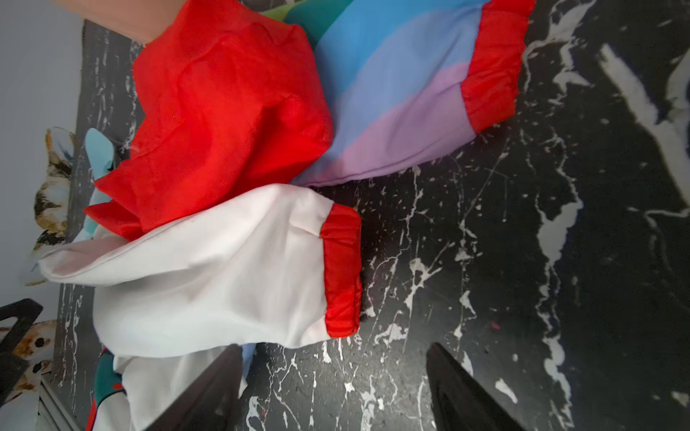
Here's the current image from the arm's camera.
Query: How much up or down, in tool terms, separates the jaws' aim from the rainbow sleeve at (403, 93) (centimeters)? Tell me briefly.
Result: Just 8.6cm up.
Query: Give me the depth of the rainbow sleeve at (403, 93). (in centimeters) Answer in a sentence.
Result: I'd estimate 12.9cm.
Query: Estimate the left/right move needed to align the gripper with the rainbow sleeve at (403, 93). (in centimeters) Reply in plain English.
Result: 3.6cm to the right to line up with the rainbow sleeve at (403, 93).
